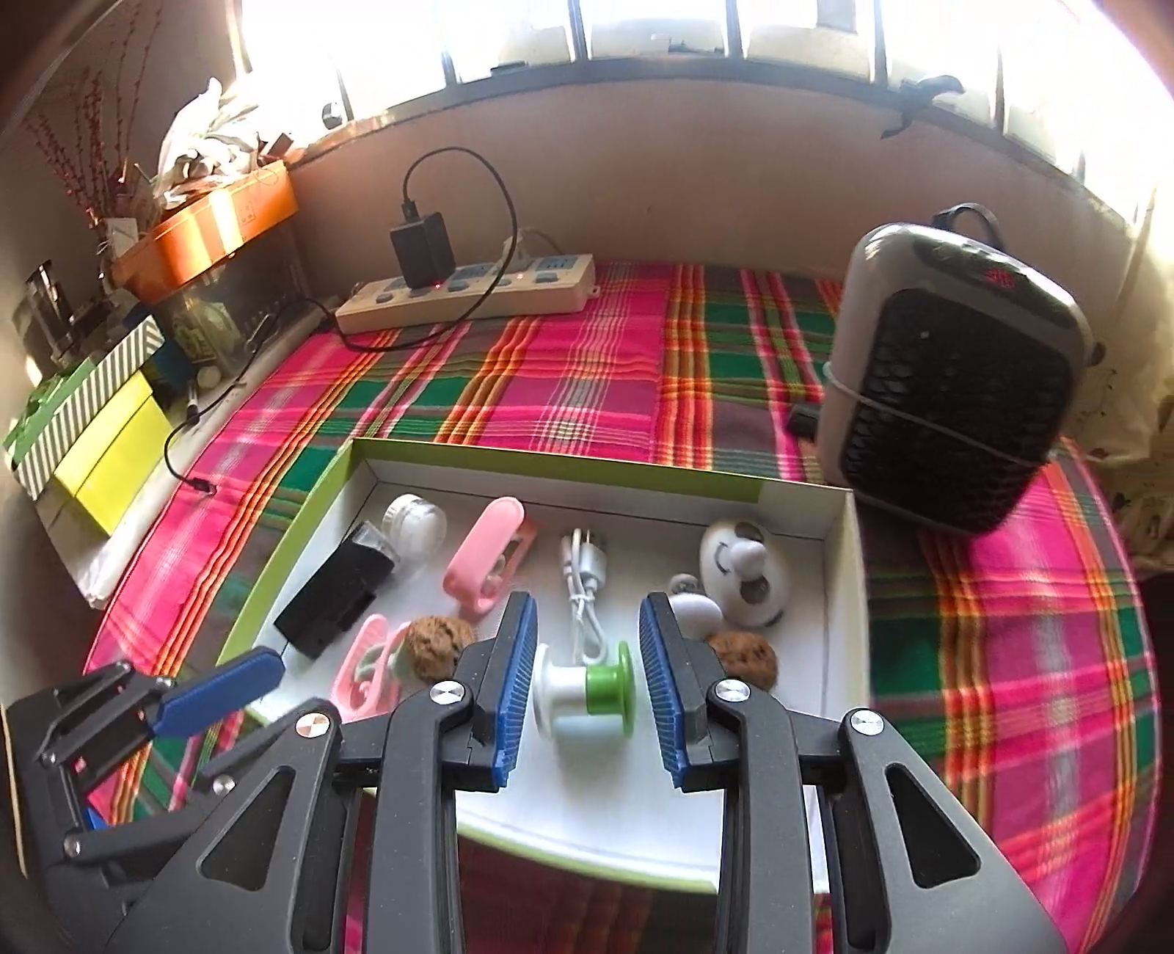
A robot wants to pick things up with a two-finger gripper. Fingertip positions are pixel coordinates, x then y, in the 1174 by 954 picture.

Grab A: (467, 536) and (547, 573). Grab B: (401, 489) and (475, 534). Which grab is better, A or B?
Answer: A

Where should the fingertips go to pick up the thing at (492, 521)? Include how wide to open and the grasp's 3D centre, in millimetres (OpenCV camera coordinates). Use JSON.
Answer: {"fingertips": [[461, 528], [561, 582]], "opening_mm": 57, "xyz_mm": [-33, 27, 193]}

